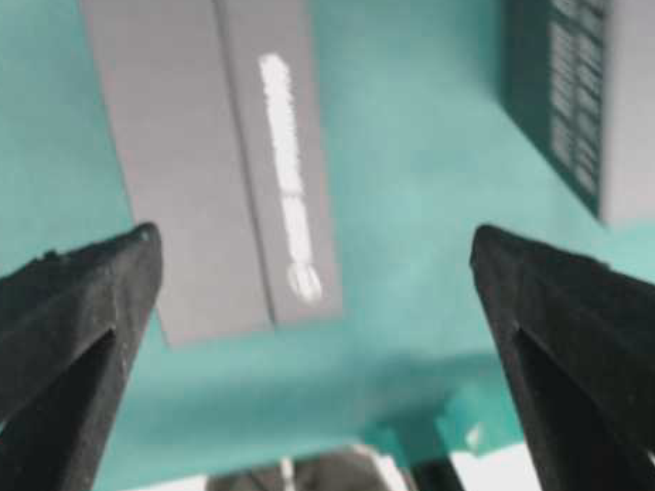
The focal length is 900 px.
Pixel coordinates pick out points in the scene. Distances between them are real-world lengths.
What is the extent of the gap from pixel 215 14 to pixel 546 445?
0.13 metres

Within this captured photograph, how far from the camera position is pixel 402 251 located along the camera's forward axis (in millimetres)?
367

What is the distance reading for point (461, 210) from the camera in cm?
36.3

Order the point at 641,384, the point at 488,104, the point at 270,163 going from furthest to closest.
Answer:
the point at 488,104, the point at 270,163, the point at 641,384

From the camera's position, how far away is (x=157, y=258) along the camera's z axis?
164 mm

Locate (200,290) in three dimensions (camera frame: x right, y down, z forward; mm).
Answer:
(-35, 13, 250)

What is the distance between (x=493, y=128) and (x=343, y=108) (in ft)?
0.20

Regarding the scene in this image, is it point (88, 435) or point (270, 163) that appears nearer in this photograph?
point (88, 435)

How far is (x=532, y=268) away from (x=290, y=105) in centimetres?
10.8

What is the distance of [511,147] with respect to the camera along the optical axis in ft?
1.16

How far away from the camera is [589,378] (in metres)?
0.11

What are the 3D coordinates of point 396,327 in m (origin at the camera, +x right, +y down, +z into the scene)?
(0.030, 0.035, 0.387)

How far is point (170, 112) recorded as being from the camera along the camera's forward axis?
0.22 m

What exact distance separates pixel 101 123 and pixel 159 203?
88 millimetres

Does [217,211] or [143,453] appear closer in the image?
[217,211]

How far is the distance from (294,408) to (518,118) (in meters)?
0.16

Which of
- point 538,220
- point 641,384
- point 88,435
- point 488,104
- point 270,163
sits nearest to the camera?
point 641,384

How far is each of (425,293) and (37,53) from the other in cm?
18.4

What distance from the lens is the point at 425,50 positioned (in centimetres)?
32.1

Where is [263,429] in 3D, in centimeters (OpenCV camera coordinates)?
(-2.8, 8.1, 39.8)

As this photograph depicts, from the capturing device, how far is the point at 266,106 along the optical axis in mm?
223

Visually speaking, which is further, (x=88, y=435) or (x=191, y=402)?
(x=191, y=402)

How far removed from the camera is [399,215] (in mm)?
357
